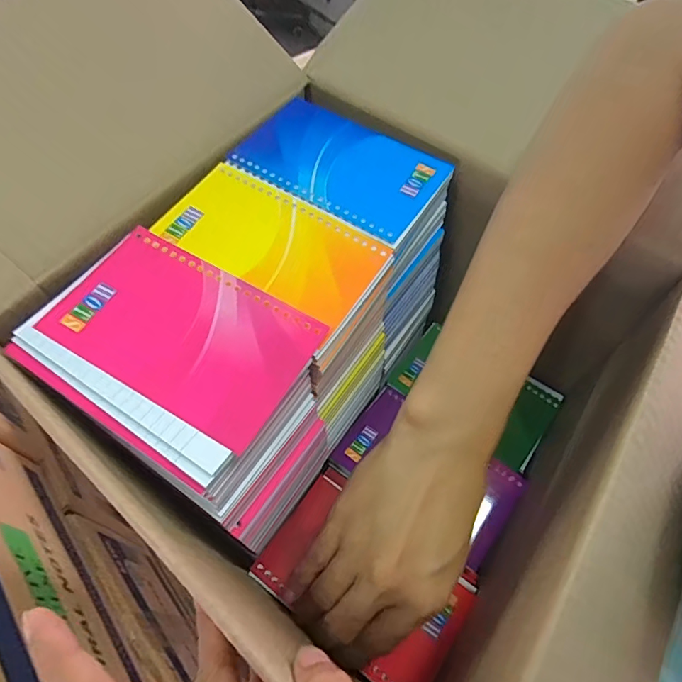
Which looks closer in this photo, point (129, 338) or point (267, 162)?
point (129, 338)

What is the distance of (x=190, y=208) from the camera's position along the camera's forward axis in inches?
11.44

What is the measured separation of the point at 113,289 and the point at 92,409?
67mm

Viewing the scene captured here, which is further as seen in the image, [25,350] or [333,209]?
[333,209]

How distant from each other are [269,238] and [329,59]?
0.937 ft

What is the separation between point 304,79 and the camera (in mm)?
357

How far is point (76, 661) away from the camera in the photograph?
156 mm

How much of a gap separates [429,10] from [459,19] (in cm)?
2.5

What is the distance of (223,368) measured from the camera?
239 millimetres

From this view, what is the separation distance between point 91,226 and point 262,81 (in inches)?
6.56

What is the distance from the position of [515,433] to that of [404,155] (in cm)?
23.7

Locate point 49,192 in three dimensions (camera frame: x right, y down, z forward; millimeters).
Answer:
(-172, -88, 285)

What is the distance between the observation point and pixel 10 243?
0.838 ft

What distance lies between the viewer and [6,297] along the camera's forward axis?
0.246 metres

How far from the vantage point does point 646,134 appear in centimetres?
21.8

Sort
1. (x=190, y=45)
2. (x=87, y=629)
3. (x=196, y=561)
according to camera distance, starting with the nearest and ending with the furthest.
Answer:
(x=196, y=561), (x=190, y=45), (x=87, y=629)

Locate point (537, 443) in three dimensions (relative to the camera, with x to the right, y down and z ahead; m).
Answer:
(0.161, 0.084, 0.394)

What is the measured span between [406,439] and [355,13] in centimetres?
37.6

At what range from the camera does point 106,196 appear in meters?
0.303

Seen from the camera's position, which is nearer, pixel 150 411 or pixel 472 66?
pixel 150 411

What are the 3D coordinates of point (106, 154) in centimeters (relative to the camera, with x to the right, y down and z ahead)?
(-15.4, -12.2, 31.6)

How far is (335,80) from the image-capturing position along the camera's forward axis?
484mm

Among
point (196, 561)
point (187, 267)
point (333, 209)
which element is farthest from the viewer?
point (333, 209)
